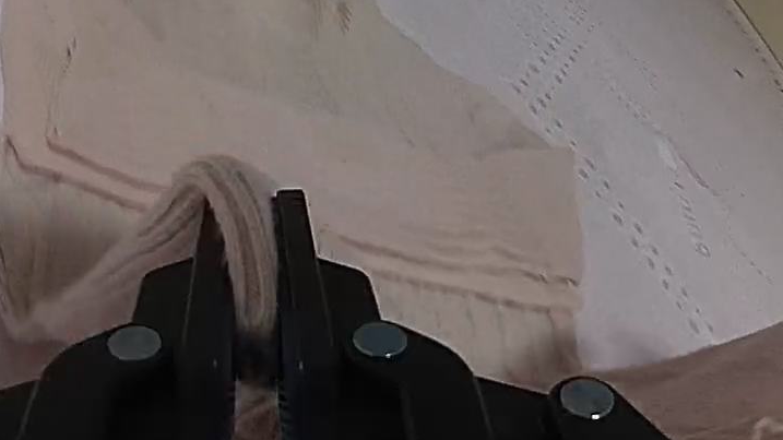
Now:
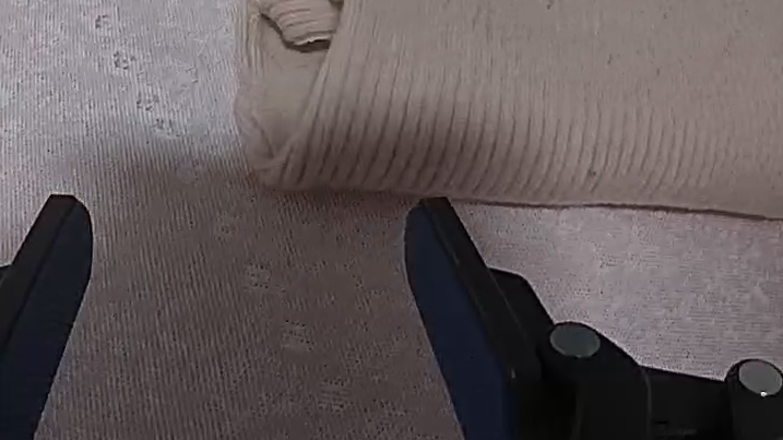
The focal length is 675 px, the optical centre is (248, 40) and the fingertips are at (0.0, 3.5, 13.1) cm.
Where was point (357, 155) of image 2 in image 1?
[53, 264]
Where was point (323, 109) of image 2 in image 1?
[36, 218]
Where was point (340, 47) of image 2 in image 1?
[51, 175]
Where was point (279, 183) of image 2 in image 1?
[1, 255]
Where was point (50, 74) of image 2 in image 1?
out of view
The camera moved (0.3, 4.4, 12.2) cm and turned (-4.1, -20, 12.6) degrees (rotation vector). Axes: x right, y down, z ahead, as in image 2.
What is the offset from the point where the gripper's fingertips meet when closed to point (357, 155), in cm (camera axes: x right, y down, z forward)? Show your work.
Match in image 1: (53, 264)
Lens distortion: too large to triangulate
Depth ≈ 16.0 cm
Right of the camera = (x - centre x) * depth / focal length = (357 - 248) * 16.0 / 675 = 2.6 cm
Down from the camera = (y - centre y) * depth / focal length = (155 - 40) * 16.0 / 675 = 2.7 cm
Offset = (right, down, depth) - fingertips = (2.6, 2.7, 16.0) - (0.0, 3.5, 13.1) = (2.6, -0.8, 2.9) cm
Would closing now pinch that exact spot? no
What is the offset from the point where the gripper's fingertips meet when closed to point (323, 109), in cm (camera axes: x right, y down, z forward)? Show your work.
Match in image 1: (36, 218)
Lens distortion: too large to triangulate
Depth ≈ 16.1 cm
Right of the camera = (x - centre x) * depth / focal length = (323 - 248) * 16.1 / 675 = 1.8 cm
Down from the camera = (y - centre y) * depth / focal length = (109 - 40) * 16.1 / 675 = 1.6 cm
Offset = (right, down, depth) - fingertips = (1.8, 1.6, 16.1) - (0.0, 3.5, 13.1) = (1.8, -1.9, 3.0) cm
Would closing now pinch that exact spot? no
